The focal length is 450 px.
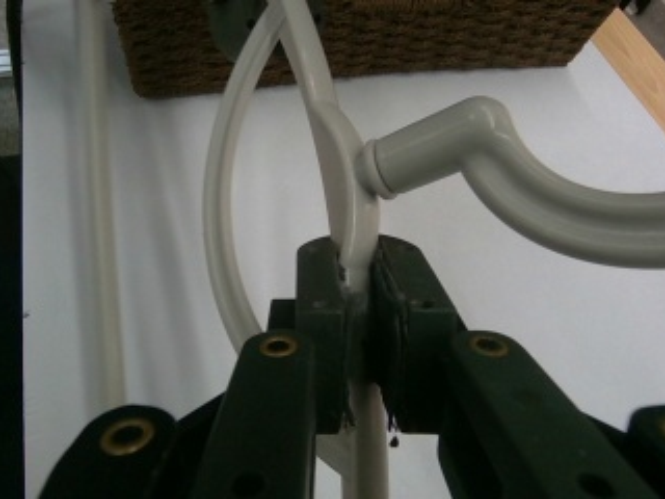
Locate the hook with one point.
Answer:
(543, 196)

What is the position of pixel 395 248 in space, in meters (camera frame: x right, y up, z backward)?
(0.014, 0.000, -0.104)

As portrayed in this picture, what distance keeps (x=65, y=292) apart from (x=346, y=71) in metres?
0.250

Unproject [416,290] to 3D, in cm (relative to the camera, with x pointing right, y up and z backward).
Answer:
(1.5, -0.7, -8.4)

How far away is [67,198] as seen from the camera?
278mm

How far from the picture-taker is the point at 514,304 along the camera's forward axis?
0.295 m

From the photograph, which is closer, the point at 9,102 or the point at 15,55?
the point at 15,55

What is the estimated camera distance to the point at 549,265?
1.026 ft

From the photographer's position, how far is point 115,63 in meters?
0.332

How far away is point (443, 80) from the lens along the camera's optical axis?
380 mm

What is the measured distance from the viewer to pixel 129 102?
318 millimetres

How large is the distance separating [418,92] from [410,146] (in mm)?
303

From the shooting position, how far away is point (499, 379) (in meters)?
0.064

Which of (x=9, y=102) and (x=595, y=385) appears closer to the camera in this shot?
(x=595, y=385)

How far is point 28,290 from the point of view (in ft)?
0.818

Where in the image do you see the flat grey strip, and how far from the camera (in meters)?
[346, 196], 0.100 meters

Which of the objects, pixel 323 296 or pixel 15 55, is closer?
pixel 323 296

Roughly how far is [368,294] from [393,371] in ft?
0.073
